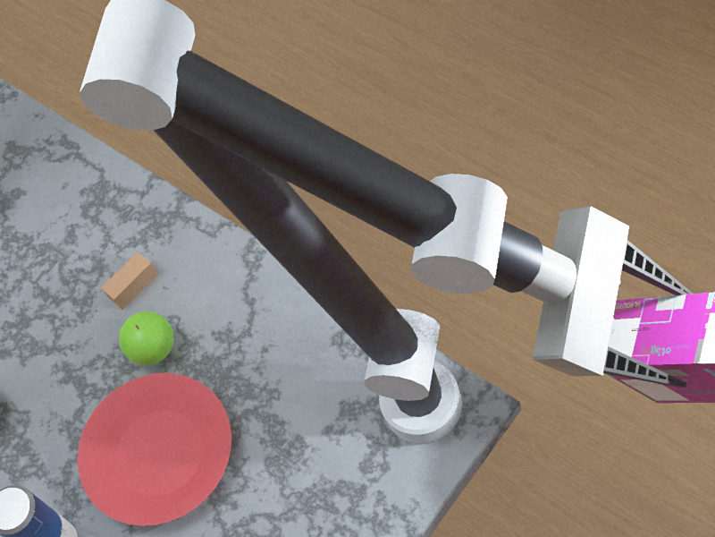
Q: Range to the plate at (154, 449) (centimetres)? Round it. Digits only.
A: 160
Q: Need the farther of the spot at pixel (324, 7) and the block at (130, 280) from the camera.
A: spot at pixel (324, 7)
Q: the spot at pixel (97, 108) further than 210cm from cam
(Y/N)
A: N.
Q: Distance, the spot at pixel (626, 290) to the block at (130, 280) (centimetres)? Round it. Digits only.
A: 116
